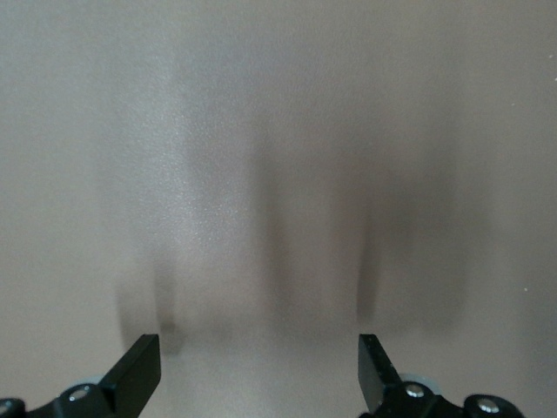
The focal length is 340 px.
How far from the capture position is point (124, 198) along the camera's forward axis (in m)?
0.14

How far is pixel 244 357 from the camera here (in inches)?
6.16

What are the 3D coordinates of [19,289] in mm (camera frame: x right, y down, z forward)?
(-117, 34, 149)

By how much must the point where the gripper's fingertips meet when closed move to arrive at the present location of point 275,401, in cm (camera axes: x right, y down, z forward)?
(0.8, 2.8, -0.4)

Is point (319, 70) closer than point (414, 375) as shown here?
Yes

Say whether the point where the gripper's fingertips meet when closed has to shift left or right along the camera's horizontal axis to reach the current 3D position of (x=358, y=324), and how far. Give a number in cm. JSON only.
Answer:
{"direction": "right", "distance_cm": 4.6}

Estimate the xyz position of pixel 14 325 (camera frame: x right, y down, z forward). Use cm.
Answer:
(-12.1, 5.1, 15.2)

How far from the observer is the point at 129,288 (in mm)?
151

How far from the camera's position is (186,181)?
145 mm

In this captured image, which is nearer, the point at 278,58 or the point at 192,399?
the point at 278,58

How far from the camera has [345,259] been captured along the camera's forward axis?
151 mm

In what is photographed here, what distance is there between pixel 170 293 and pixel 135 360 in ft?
0.10

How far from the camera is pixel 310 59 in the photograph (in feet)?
0.46

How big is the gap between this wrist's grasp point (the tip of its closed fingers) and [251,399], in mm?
27

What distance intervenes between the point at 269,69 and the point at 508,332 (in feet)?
0.53

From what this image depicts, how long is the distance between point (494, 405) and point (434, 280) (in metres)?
0.07

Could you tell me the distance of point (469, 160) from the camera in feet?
0.48

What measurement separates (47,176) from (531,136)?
210 millimetres

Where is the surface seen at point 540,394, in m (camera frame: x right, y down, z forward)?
(0.126, 0.088, 0.163)

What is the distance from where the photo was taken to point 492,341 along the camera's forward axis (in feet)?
0.52

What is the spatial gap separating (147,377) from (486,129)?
0.580ft

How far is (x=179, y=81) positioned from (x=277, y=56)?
42mm

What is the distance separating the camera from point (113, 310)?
15.2 cm

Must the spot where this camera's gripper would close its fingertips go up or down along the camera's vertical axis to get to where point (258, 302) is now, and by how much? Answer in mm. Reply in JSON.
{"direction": "up", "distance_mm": 22}
